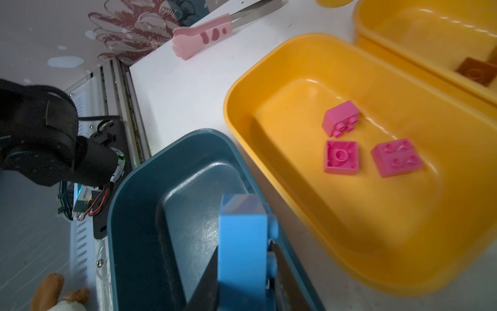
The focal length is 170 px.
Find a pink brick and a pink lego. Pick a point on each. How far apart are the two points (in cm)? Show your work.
Pink brick: pixel (340, 151), depth ~ 19.7 cm
Pink lego: pixel (396, 157), depth ~ 18.1 cm
Offset in the image plane ~ 4.9 cm
Depth offset = 19.7 - 18.1 = 1.6 cm
Distance = sqrt(offset in the image plane**2 + depth offset**2) = sqrt(4.9**2 + 1.6**2) = 5.2 cm
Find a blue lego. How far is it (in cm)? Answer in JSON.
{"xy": [247, 266], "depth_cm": 6.7}
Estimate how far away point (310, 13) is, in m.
0.330
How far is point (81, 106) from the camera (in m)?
0.400
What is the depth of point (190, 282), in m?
0.208
